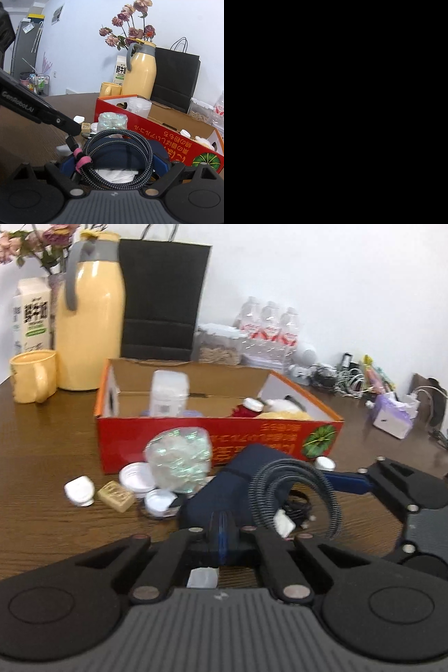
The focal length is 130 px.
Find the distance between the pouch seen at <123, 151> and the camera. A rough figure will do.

18 cm

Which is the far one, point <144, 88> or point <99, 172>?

Point <144, 88>

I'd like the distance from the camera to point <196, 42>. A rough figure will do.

52 cm

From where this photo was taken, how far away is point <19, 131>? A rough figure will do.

23 cm

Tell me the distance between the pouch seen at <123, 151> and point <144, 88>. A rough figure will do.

40 cm

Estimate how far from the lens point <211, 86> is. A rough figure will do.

50 cm

